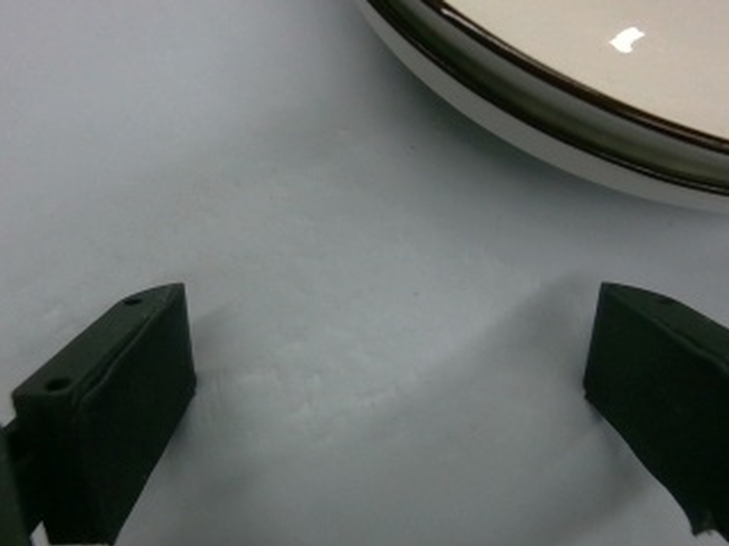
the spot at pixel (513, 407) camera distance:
10.1 cm
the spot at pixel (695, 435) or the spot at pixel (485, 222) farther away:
the spot at pixel (485, 222)
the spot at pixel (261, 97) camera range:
12.2 cm
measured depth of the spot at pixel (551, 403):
10.2 cm
